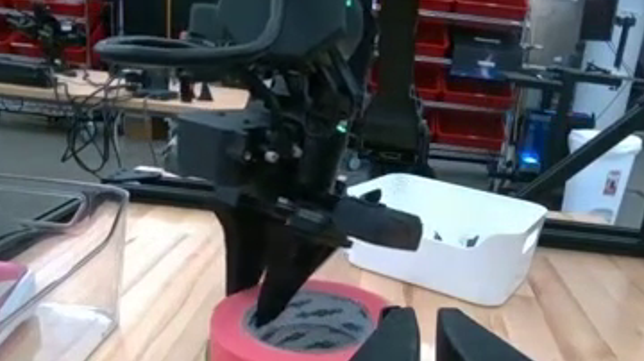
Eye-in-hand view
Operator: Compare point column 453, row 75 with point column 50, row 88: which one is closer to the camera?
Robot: Point column 50, row 88, I think.
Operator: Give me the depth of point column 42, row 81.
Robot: Approximately 228cm.
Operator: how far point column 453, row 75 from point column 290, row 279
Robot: I'd say 457cm.
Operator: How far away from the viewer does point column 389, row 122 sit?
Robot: About 72cm.
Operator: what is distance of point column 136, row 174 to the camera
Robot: Maybe 86cm.
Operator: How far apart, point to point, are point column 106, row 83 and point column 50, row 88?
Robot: 23cm or so.
